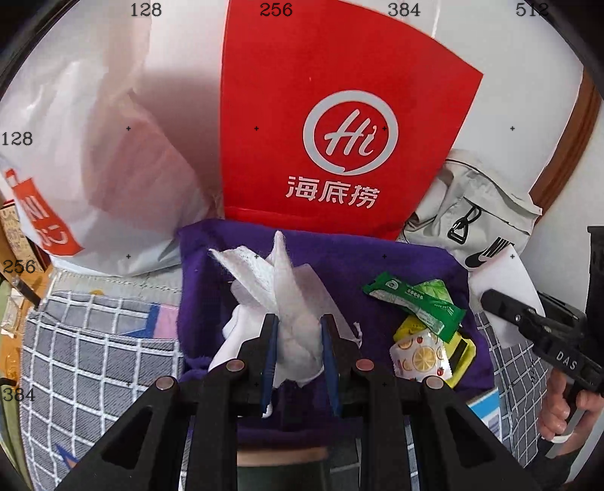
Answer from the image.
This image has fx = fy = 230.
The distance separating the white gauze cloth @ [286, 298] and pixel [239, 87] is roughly 15.8cm.
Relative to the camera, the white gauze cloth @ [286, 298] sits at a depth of 12.0cm.
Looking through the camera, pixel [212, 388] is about 6.0cm away.
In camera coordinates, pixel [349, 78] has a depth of 13.2cm.
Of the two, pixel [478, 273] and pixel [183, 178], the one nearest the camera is pixel [478, 273].
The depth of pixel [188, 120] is 23.6cm.
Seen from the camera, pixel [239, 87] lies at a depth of 13.7cm.
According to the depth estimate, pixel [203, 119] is 23.9cm from the camera.
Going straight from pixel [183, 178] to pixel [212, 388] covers 20.0cm.
